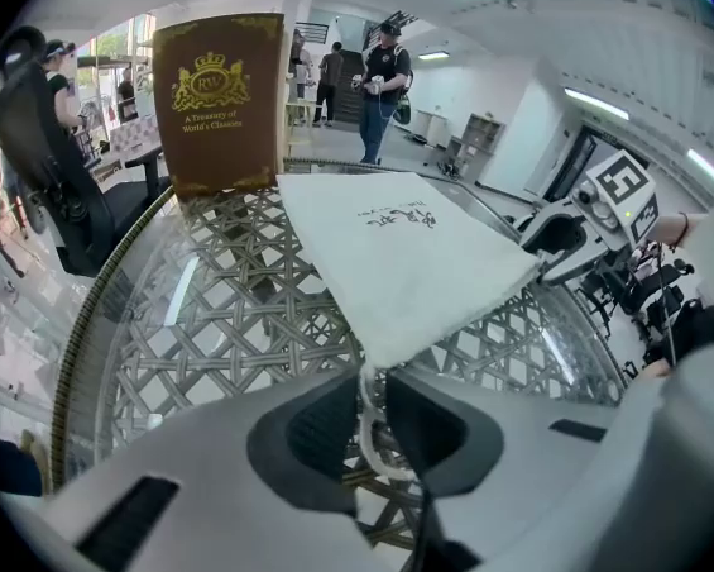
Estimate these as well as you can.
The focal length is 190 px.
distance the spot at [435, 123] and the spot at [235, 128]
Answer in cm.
502.9cm
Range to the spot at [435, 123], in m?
3.237m
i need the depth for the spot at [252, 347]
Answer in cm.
12.3cm
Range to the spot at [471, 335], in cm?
15.6cm
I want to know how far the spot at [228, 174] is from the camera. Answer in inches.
8.1in
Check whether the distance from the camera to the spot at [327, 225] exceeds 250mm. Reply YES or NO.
NO
